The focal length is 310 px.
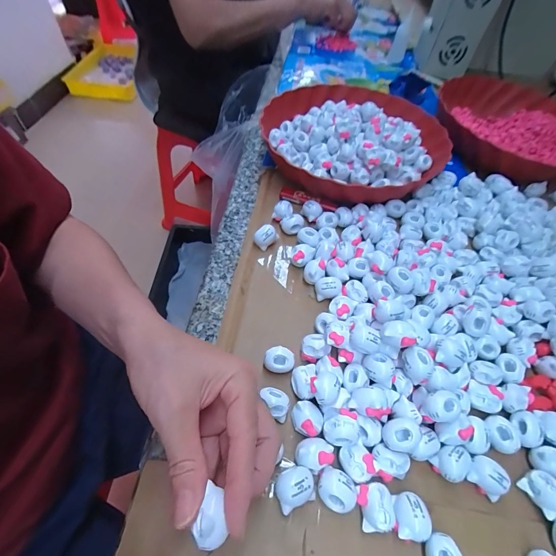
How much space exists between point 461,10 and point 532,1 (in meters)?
0.14

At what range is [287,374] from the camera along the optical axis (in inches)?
10.29

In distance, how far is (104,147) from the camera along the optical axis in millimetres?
1826

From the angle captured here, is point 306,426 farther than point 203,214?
No

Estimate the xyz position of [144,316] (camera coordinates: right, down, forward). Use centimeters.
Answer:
(-9.3, 2.7, 21.6)

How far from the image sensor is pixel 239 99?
70.6cm

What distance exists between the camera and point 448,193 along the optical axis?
0.39 m

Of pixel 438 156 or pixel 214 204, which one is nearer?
pixel 438 156

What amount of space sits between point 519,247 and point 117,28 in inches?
96.24

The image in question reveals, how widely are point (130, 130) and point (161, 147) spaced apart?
3.070 feet

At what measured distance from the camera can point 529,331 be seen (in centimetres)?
28.8

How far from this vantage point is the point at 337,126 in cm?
37.1

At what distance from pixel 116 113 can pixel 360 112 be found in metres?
1.82

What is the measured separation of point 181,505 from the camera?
154mm

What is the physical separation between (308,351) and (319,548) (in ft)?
0.42

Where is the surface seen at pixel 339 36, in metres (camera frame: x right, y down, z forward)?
(0.137, -0.537, 0.694)

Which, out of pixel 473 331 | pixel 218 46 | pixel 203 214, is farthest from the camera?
pixel 203 214

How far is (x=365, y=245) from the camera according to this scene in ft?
1.10

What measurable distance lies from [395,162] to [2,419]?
449mm

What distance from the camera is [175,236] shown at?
112.8 cm

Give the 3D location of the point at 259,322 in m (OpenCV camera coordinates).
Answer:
(-0.017, 0.042, 0.293)

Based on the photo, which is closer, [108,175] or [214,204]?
[214,204]

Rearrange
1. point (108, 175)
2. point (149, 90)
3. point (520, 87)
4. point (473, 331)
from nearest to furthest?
point (473, 331) → point (520, 87) → point (149, 90) → point (108, 175)
